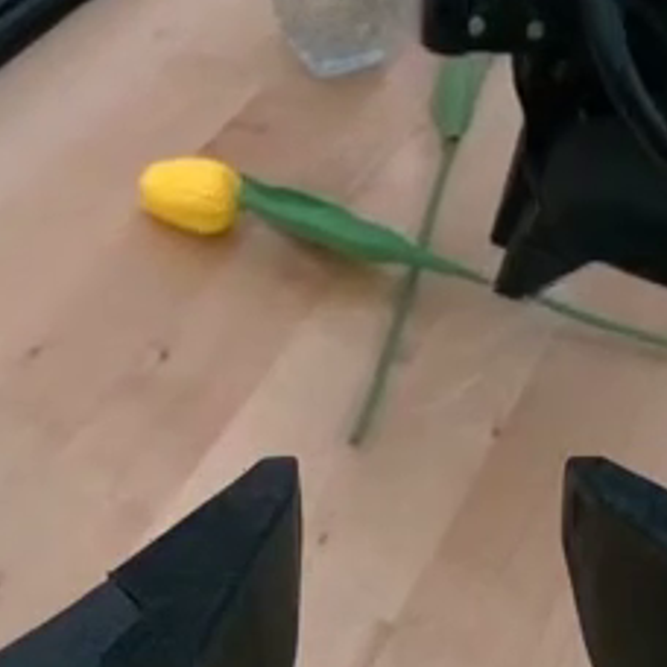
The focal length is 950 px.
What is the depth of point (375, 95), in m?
0.493
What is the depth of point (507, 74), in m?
0.514
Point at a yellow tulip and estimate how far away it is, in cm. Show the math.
Position in the image: (185, 194)
Edges: (138, 196), (238, 196)
Size in the image = 238 - 138 = 100 px
Physical size ≈ 4.4 cm
Distance from the camera = focal length × physical size / size in the image = 950 × 4.4 / 100 = 41.8 cm
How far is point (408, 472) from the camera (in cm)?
37.2
